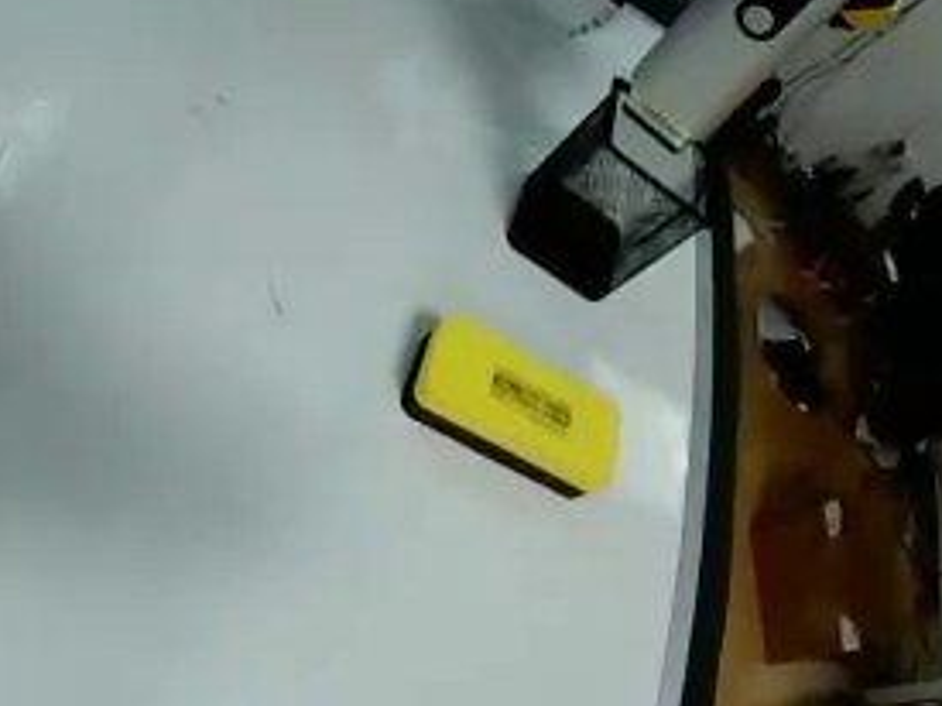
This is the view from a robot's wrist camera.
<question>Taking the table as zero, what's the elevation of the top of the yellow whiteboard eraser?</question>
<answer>The top of the yellow whiteboard eraser is 1.0in above the table.</answer>
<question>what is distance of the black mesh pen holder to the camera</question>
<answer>The black mesh pen holder has a depth from the camera of 13.5in.</answer>
